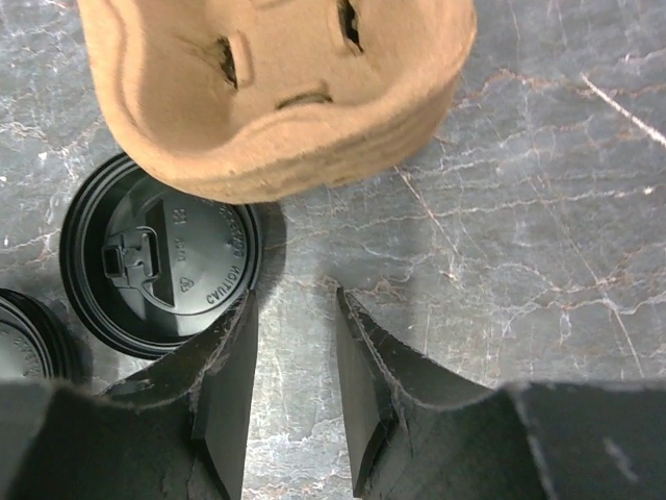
distance camera to the spot at pixel (87, 80) ... 21.3 centimeters.
the spot at pixel (280, 126) camera range ... 11.5 centimeters.
the spot at pixel (316, 203) range from camera ... 19.5 centimeters.
deeper object, the spot at pixel (361, 377) vs the spot at pixel (569, 269) ... The spot at pixel (569, 269).
the spot at pixel (22, 348) depth value ... 18.9 centimeters.
